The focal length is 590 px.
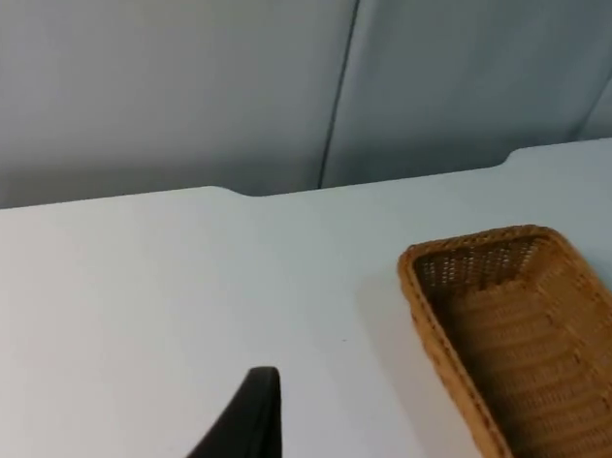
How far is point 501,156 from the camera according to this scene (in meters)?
0.875

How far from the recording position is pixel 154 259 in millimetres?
623

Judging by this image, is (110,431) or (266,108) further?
(266,108)

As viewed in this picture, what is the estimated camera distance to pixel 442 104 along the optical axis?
0.762 meters

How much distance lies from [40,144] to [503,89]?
564 mm

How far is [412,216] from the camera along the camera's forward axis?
28.17 inches

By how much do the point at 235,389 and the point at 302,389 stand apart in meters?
0.060

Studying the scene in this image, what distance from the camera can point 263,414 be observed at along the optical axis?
92 mm

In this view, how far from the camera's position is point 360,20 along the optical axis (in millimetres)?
638

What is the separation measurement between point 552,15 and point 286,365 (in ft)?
1.691

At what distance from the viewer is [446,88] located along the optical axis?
74.5 centimetres

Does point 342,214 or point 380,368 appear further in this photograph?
point 342,214

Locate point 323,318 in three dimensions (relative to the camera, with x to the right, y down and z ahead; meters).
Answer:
(0.018, 0.090, 0.596)

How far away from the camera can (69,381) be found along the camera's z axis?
20.37 inches

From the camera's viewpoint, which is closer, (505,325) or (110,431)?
(110,431)

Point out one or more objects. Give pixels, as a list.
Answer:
- basket (436,320)

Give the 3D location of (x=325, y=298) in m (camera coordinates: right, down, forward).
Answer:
(0.020, 0.072, 0.613)

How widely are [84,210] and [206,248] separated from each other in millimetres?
143
